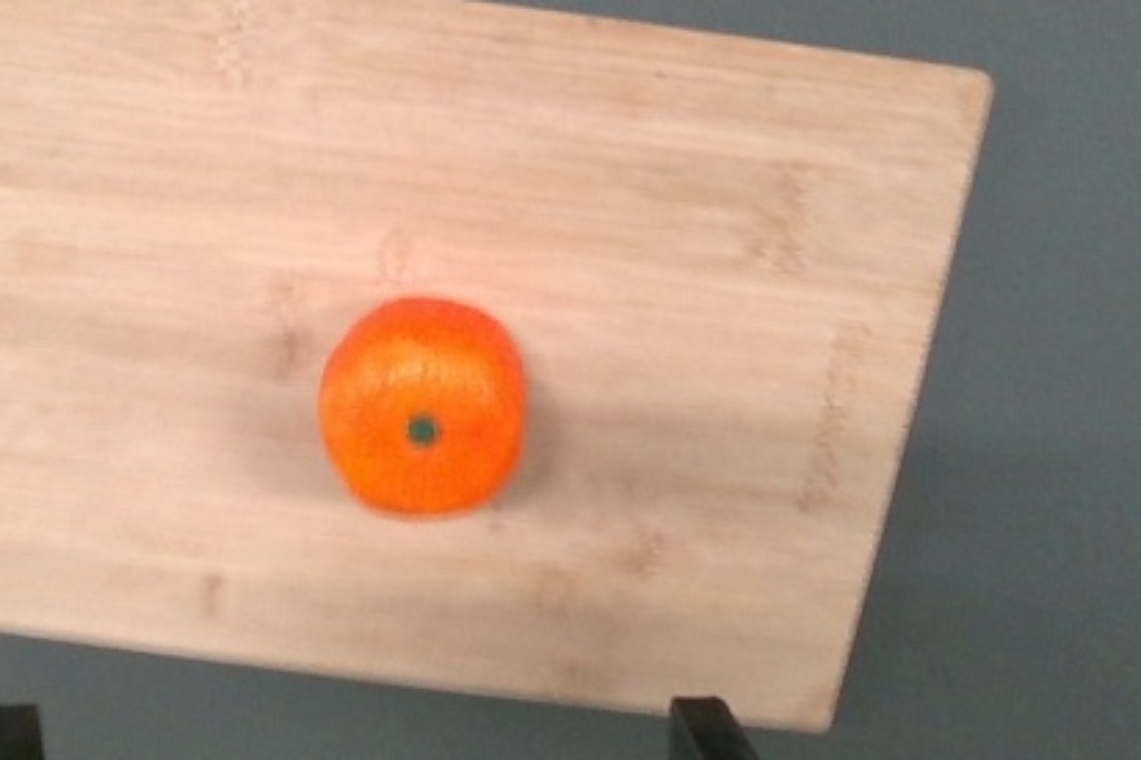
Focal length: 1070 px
- Thinking about the actual objects, which is larger, the orange @ (424, 382) or the board @ (208, 161)?
- the board
- Horizontal direction for moving the board @ (208, 161) to the orange @ (424, 382)? (left/right)
- right
- The board @ (208, 161) won't move. To reach it, does the orange @ (424, 382) go up or down in the image?
- up
